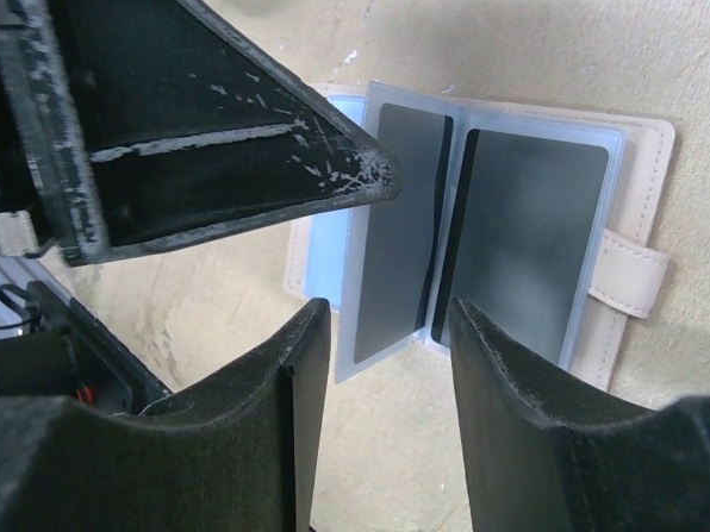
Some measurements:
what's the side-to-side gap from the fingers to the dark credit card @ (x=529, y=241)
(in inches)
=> Right by 1.9 inches.
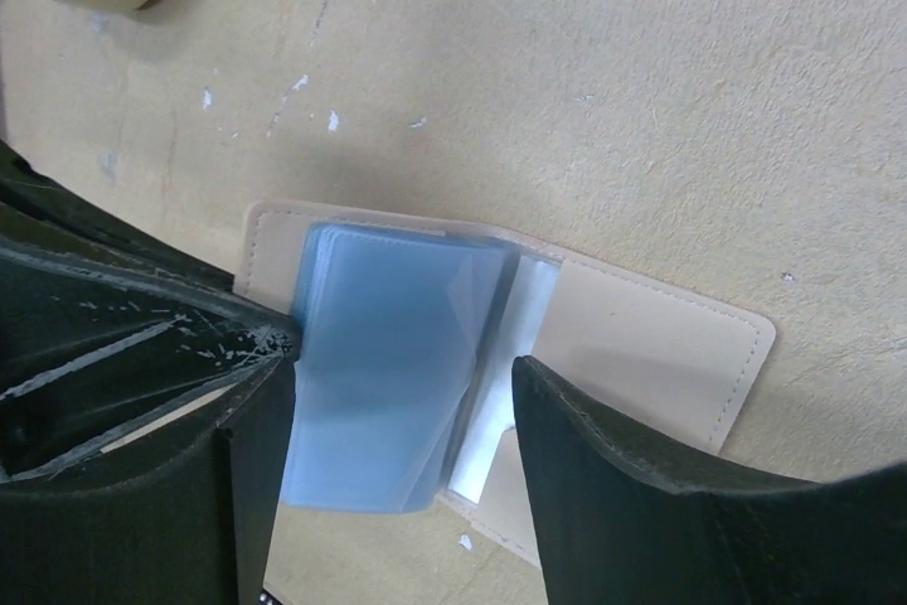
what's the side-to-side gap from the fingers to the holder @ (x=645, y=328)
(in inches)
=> Right by 2.8 inches.
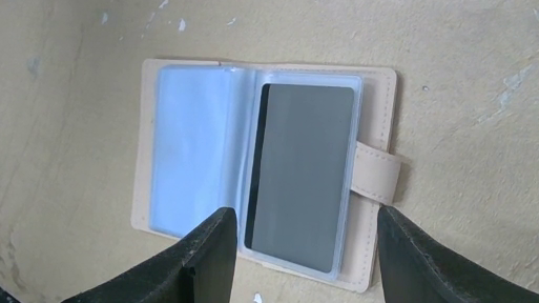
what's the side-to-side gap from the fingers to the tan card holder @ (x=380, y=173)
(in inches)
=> Right by 1.3 inches.
